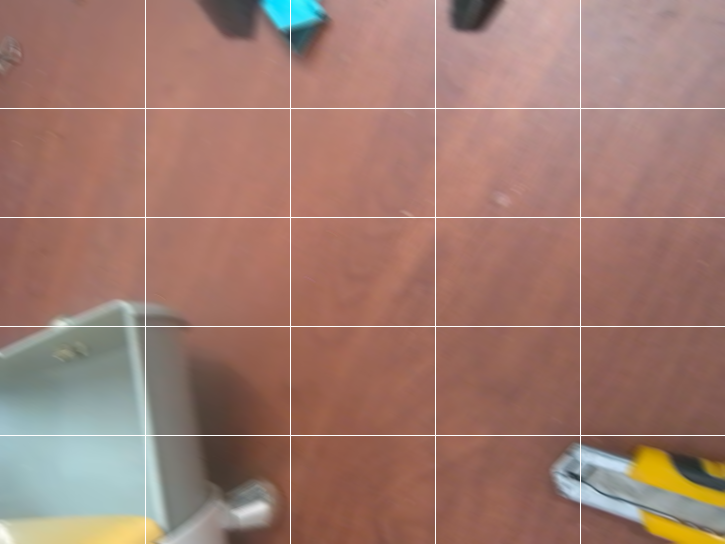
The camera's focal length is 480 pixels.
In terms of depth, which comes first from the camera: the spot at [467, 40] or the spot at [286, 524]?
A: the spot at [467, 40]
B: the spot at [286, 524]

A

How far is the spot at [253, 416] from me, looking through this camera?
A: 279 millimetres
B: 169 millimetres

A

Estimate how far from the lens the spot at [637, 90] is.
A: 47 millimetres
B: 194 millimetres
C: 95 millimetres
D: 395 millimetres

B

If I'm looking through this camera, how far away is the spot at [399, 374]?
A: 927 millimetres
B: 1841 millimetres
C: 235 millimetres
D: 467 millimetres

C

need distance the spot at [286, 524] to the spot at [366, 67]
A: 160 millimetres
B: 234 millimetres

B

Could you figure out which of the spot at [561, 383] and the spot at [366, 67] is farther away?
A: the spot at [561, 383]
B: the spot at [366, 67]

B

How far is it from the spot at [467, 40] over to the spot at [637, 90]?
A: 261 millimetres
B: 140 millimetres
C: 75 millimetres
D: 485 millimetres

C

